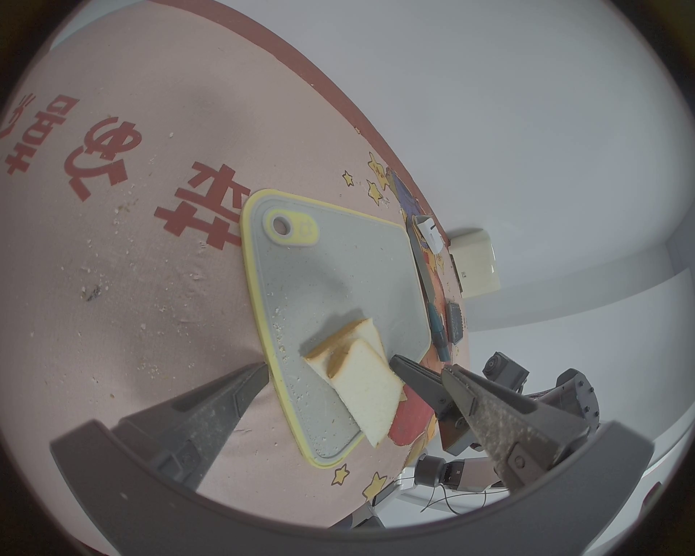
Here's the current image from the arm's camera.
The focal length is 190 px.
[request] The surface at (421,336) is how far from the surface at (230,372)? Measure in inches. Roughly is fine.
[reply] approx 10 inches
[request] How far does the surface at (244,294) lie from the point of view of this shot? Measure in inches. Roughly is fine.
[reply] The surface at (244,294) sits about 4 inches away.
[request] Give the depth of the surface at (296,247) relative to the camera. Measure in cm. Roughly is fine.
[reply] The camera is 13 centimetres from the surface at (296,247).
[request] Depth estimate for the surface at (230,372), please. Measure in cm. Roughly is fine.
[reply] Depth: 8 centimetres.
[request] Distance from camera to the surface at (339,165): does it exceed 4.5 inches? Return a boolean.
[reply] true
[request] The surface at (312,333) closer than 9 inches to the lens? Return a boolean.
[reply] true
